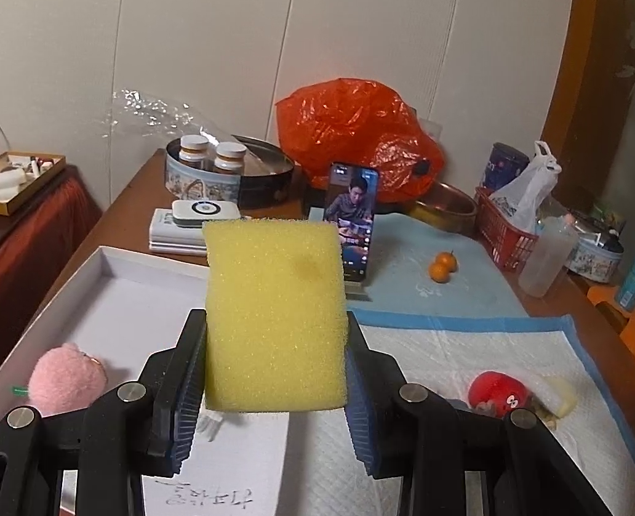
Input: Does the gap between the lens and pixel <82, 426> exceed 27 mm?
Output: yes
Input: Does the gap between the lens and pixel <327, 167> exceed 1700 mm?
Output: no
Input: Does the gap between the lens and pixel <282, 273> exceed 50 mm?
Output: yes
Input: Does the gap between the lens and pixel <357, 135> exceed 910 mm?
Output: no
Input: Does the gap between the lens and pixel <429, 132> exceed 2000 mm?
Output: no
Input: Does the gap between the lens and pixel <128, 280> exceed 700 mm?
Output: no
